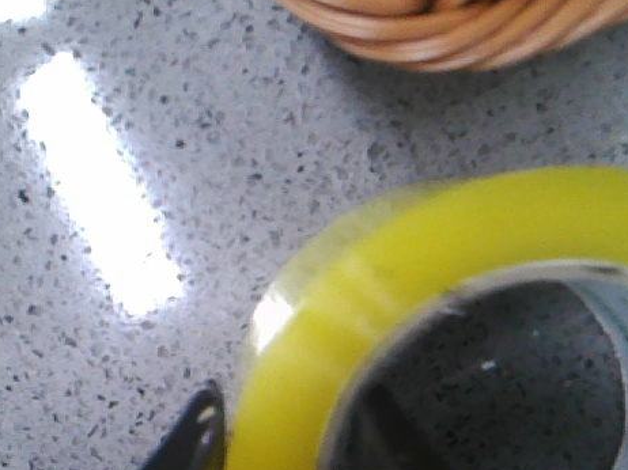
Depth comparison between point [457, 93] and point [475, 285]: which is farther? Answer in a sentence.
Given point [457, 93] and point [475, 285], the farther one from the lens is point [457, 93].
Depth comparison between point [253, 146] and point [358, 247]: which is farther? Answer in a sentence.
Given point [253, 146] and point [358, 247], the farther one from the lens is point [253, 146].
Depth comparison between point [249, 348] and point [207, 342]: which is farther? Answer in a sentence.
Given point [249, 348] and point [207, 342], the farther one from the lens is point [207, 342].
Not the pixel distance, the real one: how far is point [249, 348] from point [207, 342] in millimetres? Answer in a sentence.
The Euclidean distance from point [249, 348] to point [207, 342] measures 41 mm.
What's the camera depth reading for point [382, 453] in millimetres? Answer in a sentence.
From the lens, point [382, 453] is about 89 mm away.
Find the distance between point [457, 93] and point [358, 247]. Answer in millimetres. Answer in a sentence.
The Euclidean distance from point [457, 93] to point [358, 247] measures 67 mm.
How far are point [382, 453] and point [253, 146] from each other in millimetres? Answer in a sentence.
The estimated distance from point [253, 146] to point [382, 453] is 82 mm.
